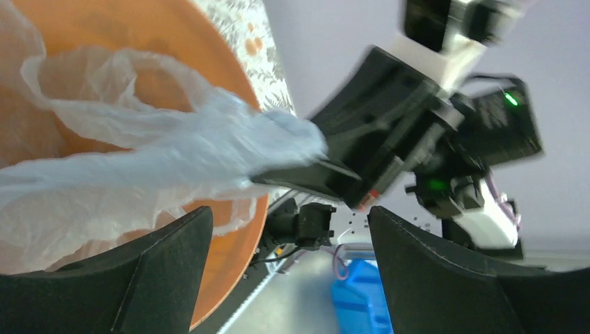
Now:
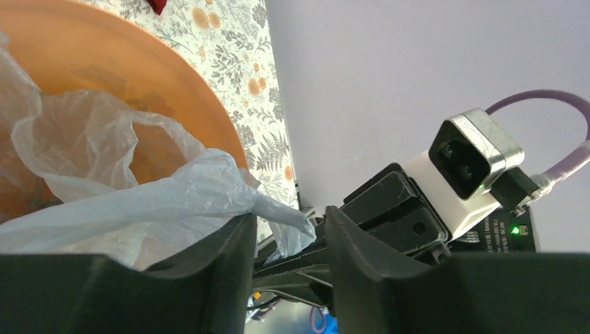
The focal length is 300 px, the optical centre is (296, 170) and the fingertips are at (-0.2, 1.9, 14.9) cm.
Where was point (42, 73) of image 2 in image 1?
[47, 27]
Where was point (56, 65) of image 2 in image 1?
[58, 13]
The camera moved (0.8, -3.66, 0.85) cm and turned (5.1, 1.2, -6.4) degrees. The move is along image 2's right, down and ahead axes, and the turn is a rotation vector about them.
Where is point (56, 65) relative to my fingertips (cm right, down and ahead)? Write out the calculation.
Same point in image 1: (58, 13)
Lens distortion: small
Without the rotation = (58, 13) rotated by (-5.1, -1.2, 6.4) degrees = (76, 19)
Shift in y = 19 - 65 = -46 px
Pixels from centre = 19 - 170 = -151 px
Depth = (focal length * move down - pixels from centre * move ahead) / shift = (300 * (-3.66) - (-151) * 0.85) / (-46) = (-1098 - (-128.35)) / (-46) = -969.65 / (-46) = 21.1 cm
Right of the camera: about -17.2 cm
Down from the camera: about -7.5 cm
From the fingertips = (right, down, depth) - fingertips = (-17.2, -7.5, 21.1) - (-0.2, 1.9, 14.9) = (-17.0, -9.4, 6.2) cm
If I closed now, would that point be between the fingertips? no
